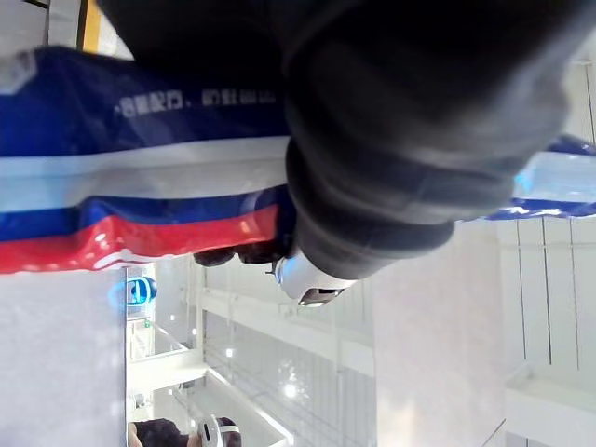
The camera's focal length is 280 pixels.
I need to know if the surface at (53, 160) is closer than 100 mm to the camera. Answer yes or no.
Yes.

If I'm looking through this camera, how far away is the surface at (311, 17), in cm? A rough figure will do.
5 cm.

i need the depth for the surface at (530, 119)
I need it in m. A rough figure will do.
0.05 m.

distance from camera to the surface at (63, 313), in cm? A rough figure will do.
36 cm.

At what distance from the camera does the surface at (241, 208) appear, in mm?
75 mm.

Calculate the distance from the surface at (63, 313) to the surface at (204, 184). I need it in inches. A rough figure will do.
16 in.

